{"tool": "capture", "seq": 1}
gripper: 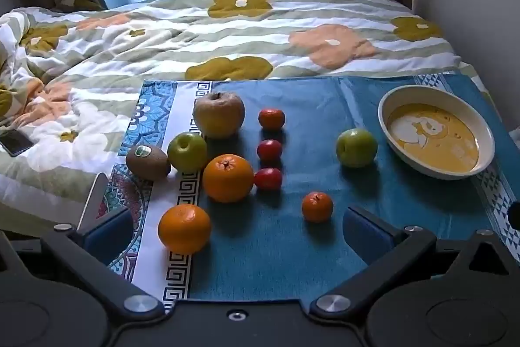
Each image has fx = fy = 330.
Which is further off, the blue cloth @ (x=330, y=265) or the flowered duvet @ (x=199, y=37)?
the flowered duvet

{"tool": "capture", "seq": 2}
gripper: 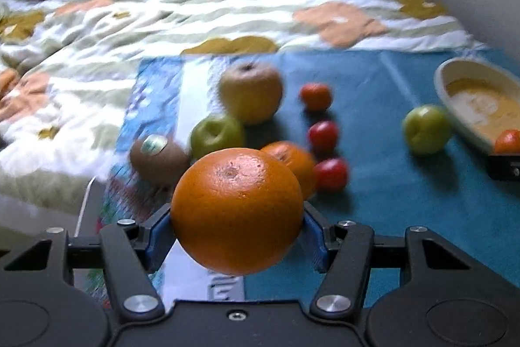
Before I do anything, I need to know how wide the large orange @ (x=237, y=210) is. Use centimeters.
5.1 cm

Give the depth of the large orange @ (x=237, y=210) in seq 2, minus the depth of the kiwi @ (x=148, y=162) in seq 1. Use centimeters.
-29.6 cm

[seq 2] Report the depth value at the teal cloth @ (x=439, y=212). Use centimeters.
26.3 cm

